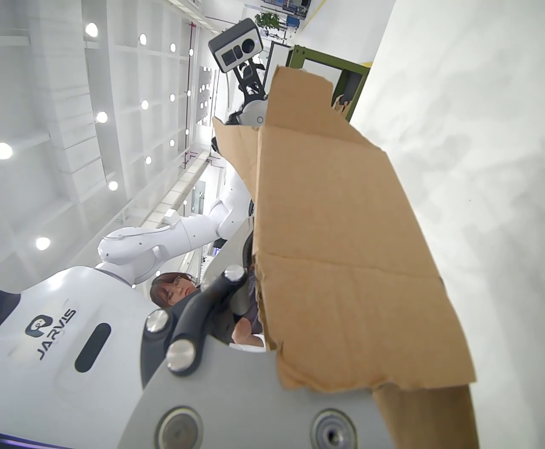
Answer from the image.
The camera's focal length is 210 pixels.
What depth does the camera see the spot at (282, 47) at? Answer in a sentence.
It's 128 cm away.
Find the distance between the spot at (101, 295) and the camera. Tell me briefly.
32 cm.
Estimate the true distance between the spot at (178, 20) and the spot at (66, 188). Tell me briefly.
Roughly 532 cm in a straight line.
Say which is more distant from the camera: the spot at (66, 188) or the spot at (61, 82). Answer in a sentence.
My answer is the spot at (66, 188).
